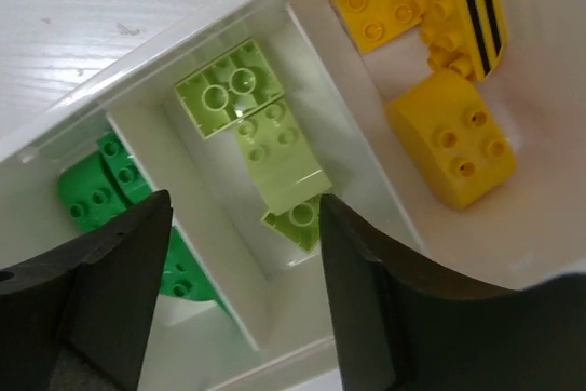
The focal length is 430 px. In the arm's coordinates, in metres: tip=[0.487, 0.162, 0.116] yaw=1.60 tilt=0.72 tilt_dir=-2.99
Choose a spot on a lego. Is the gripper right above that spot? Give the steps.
Lego: pixel (443, 123)
Where the gripper would land: (261, 170)
Gap right in the picture ≈ 0.082 m
Gap up in the picture ≈ 0.024 m
Picture right, in the arm's axes = (cos(yaw), sin(yaw)) = (cos(1.60), sin(1.60)) = (-0.029, 1.000)
Picture up, in the arm's axes = (-sin(yaw), cos(yaw)) = (-1.000, -0.029)
Move = gap right × picture right + gap up × picture up = 0.082 × (-0.029, 1.000) + 0.024 × (-1.000, -0.029) = (-0.026, 0.081) m
Goal = tip + move = (0.487, 0.162) + (-0.026, 0.081) = (0.461, 0.243) m
Length of the move = √((-0.026)² + 0.081²) = 0.085 m
Lined up (within 0.02 m)? 0.085 ≥ 0.02, so no
